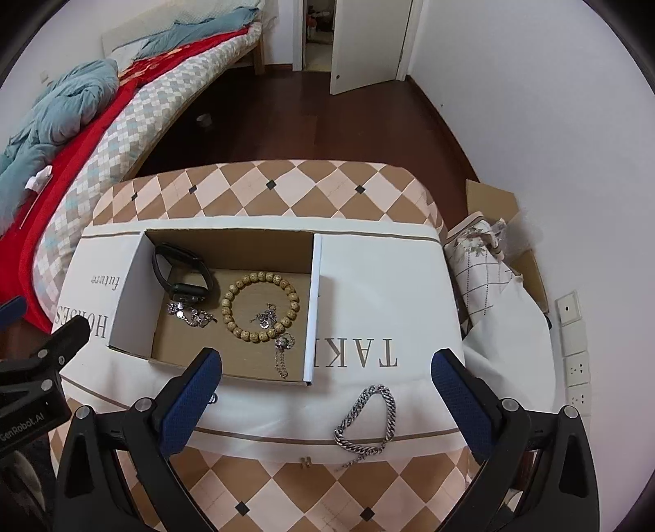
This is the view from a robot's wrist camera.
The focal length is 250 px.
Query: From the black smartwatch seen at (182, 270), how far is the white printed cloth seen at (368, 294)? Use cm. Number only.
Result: 21.3
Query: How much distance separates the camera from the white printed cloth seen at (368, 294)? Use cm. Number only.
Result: 26.4
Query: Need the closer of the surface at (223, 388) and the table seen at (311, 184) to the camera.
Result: surface at (223, 388)
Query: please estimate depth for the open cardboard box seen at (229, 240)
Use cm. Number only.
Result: 22.1
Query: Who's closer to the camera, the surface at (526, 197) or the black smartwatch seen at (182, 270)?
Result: black smartwatch seen at (182, 270)
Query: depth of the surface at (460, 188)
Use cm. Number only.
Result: 102.4
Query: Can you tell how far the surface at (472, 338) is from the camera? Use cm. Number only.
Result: 55.3
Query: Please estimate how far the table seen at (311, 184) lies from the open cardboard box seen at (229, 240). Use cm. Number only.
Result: 15.8
